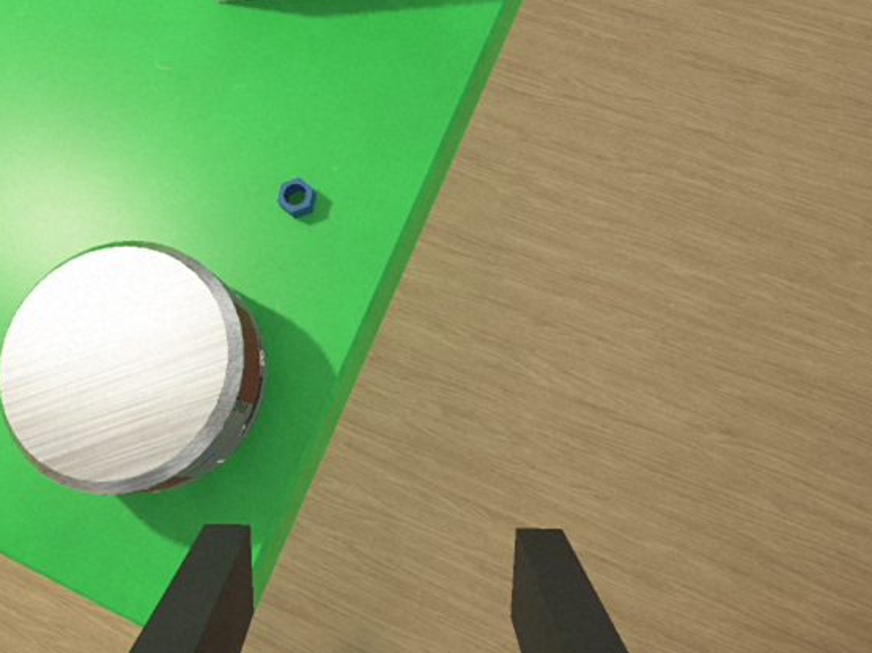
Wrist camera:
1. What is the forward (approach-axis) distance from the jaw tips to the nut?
About 115 mm
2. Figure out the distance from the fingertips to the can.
About 106 mm
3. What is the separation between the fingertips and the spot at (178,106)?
About 206 mm
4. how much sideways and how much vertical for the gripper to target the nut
36 mm to the left / 92 mm up
